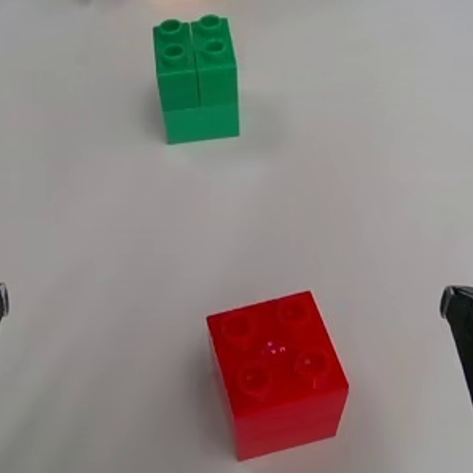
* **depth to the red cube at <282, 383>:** 6.2 inches.
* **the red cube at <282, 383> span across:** 1.2 inches.
